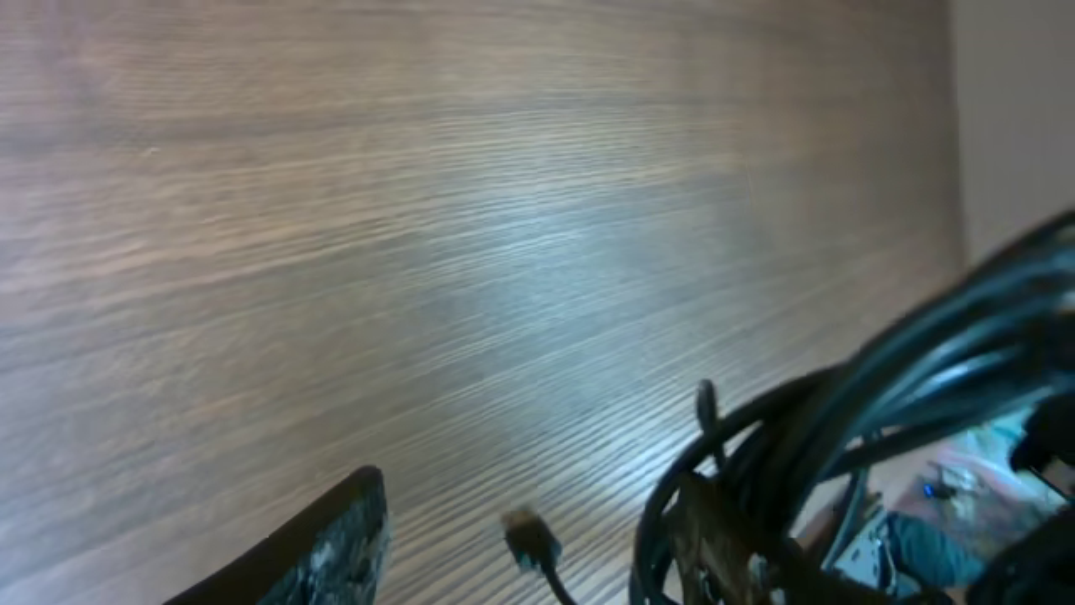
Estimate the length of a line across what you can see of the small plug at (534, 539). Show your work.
Physical span ≈ 2.4 cm
Opposite edges: (512, 550), (550, 532)
Apparent span = sqrt((550 - 512)^2 + (550 - 532)^2) = 42 px
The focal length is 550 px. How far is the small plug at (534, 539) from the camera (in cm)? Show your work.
Depth = focal length * physical span / apparent span = 550 * 2.4 / 42 = 31.4 cm
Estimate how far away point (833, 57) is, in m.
0.51
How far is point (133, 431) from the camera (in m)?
0.19
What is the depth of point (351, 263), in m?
0.24
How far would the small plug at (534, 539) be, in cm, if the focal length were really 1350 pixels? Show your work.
Depth = focal length * physical span / apparent span = 1350 * 2.4 / 42 = 77.1 cm
